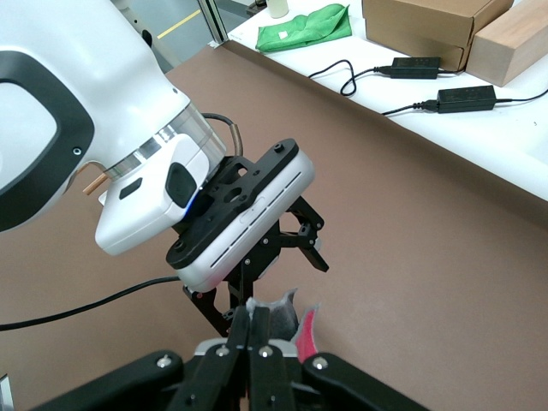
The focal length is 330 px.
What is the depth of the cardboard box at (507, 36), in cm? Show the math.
Physical size ~ 12.6 cm
Opposite edges: (496, 21), (529, 66)
Size in the image = sqrt((529 - 496)**2 + (66 - 21)**2) = 56 px
Depth = focal length * physical size / size in the image = 330 * 12.6 / 56 = 74.2 cm
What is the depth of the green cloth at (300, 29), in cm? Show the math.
Physical size ~ 28.4 cm
Opposite edges: (258, 40), (348, 18)
Size in the image = sqrt((348 - 258)**2 + (40 - 18)**2) = 93 px
Depth = focal length * physical size / size in the image = 330 * 28.4 / 93 = 100.8 cm
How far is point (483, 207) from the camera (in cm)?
58.5
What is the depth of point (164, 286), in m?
0.655
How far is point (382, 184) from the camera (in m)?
0.663
